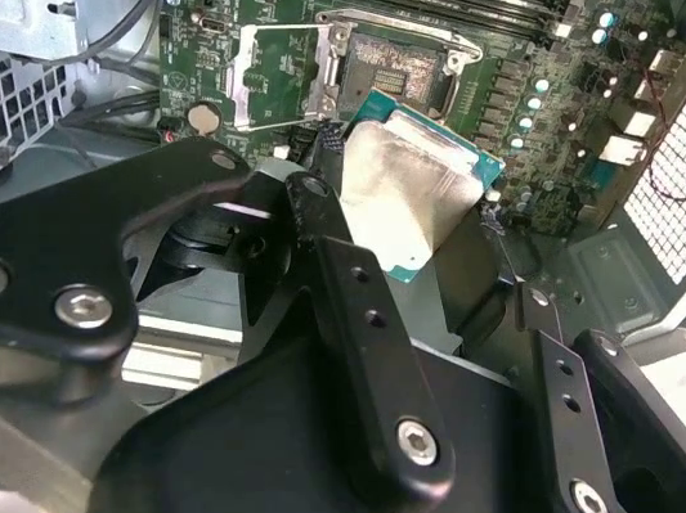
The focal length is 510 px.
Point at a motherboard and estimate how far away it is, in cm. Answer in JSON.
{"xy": [512, 27], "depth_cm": 29.9}
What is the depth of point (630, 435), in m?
0.10
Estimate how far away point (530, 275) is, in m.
0.34
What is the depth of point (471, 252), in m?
0.14
